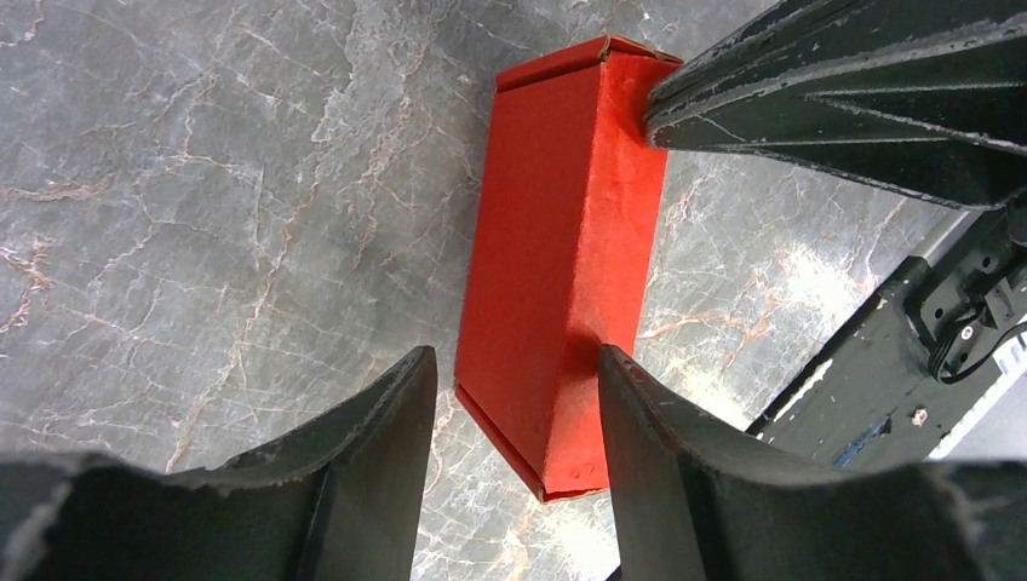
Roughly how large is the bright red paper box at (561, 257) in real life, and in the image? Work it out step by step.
Real span ≈ 12.7 cm
Edges: (528, 486), (593, 40)
Span in pixels = √((593 − 528)² + (486 − 40)²) = 451 px
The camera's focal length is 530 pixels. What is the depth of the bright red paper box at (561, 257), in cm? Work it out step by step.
Depth = focal length × real span ÷ span in pixels = 530 × 12.7 ÷ 451 = 14.9 cm
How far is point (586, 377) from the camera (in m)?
0.150
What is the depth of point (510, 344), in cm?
17.4
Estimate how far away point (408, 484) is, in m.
0.111
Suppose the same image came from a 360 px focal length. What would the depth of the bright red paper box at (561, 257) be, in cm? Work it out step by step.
Depth = focal length × real span ÷ span in pixels = 360 × 12.7 ÷ 451 = 10.1 cm
